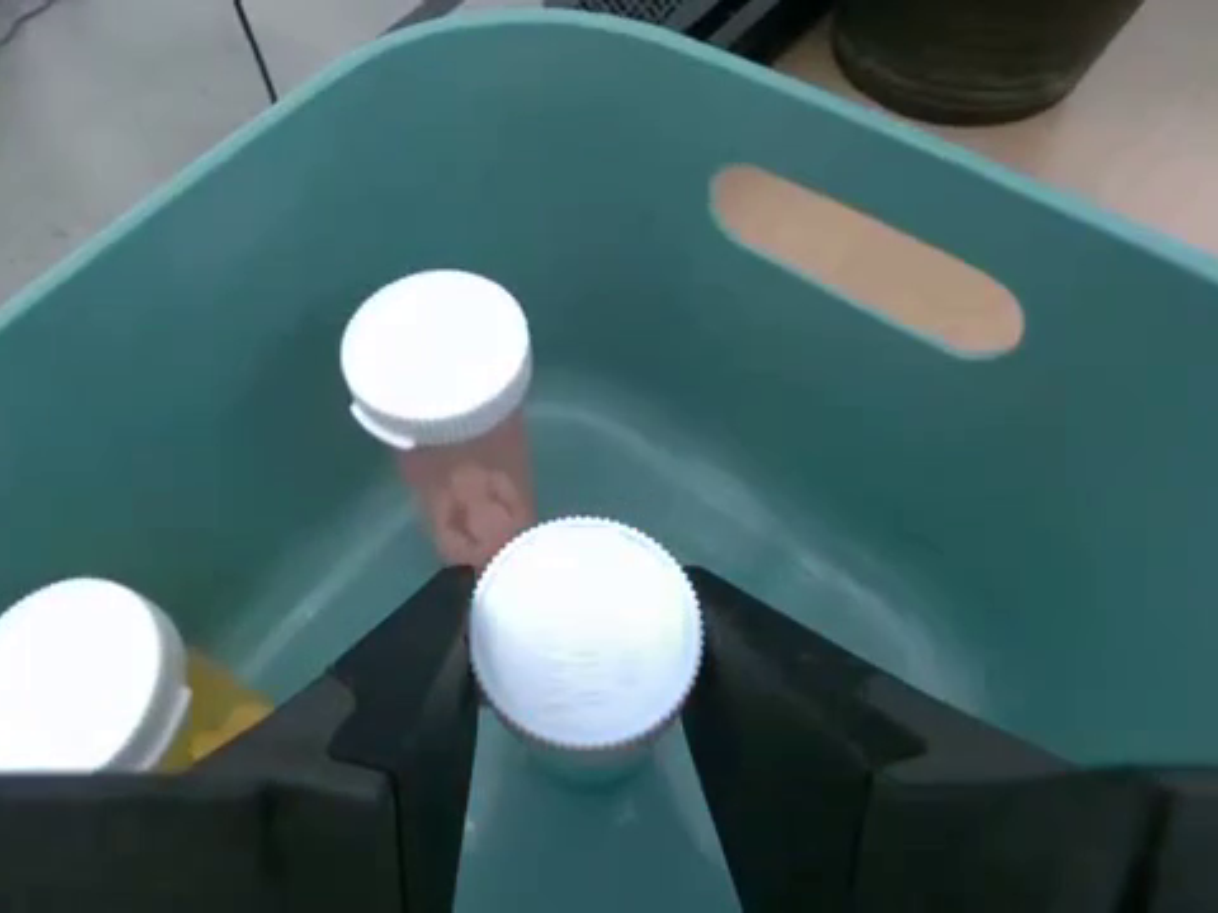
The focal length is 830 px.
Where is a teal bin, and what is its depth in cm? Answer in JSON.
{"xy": [1018, 511], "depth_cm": 12.0}
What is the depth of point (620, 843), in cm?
13.7
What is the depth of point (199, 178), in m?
0.110
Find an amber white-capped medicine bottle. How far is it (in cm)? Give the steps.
Location: (437, 338)
Endpoints: (366, 428), (520, 411)
Span in the image = √((520 - 366)² + (428 - 411)²) = 155 px
Real span ≈ 2.1 cm
Depth = focal length × real span / span in the image = 830 × 2.1 / 155 = 11.2 cm
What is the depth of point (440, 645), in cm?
8.1
